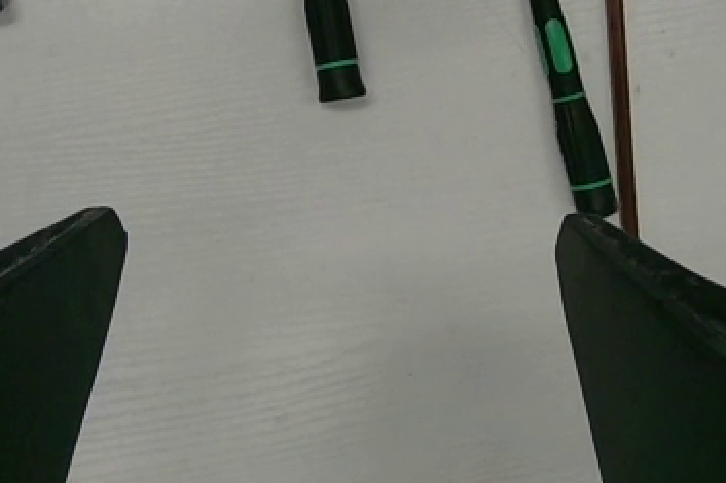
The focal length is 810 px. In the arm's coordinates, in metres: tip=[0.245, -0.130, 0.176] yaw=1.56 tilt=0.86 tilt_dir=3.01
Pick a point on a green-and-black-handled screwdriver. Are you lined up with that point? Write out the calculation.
Green-and-black-handled screwdriver: pixel (574, 122)
Going straight down, the gripper lands at: (296, 165)
Gap right in the picture ~ 0.105 m
Gap up in the picture ~ 0.016 m
Picture right, in the arm's axes = (cos(yaw), sin(yaw)) = (cos(1.56), sin(1.56)) = (0.011, 1.000)
Picture up, in the arm's axes = (-sin(yaw), cos(yaw)) = (-1.000, 0.011)
Move = gap right * picture right + gap up * picture up = 0.105 * (0.011, 1.000) + 0.016 * (-1.000, 0.011) = (-0.015, 0.105) m
New position = tip + move = (0.245, -0.130) + (-0.015, 0.105) = (0.230, -0.025) m
Length of the move = sqrt((-0.015)**2 + 0.105**2) = 0.106 m
Lined up (within 0.02 m)? 0.106 >= 0.02, so no
